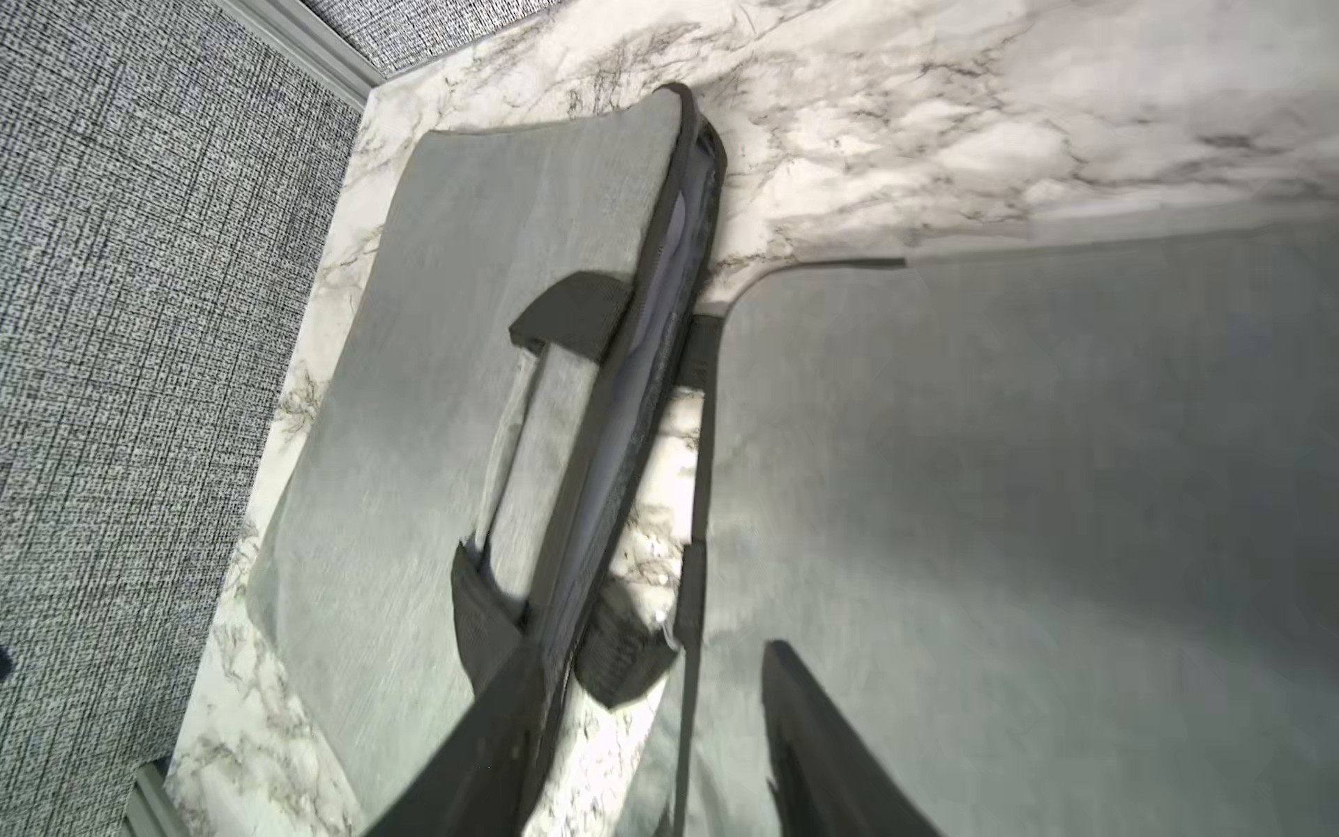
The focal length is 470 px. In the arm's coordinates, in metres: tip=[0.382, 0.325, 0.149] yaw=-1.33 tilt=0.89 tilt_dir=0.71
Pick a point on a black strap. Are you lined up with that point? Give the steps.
Black strap: pixel (574, 315)
Going straight down, the gripper lands at: (783, 633)
Gap right in the image ≈ -0.075 m
Gap up in the image ≈ 0.122 m
Image right, in the arm's axes = (cos(yaw), sin(yaw)) = (cos(-1.33), sin(-1.33)) = (0.238, -0.971)
Image up, in the arm's axes = (-sin(yaw), cos(yaw)) = (0.971, 0.238)
Move = gap right × image right + gap up × image up = -0.075 × (0.238, -0.971) + 0.122 × (0.971, 0.238) = (0.101, 0.102) m
New position = tip + move = (0.382, 0.325) + (0.101, 0.102) = (0.483, 0.427) m
Length of the move = √(0.101² + 0.102²) = 0.144 m
Lined up (within 0.02 m)? 0.144 ≥ 0.02, so no
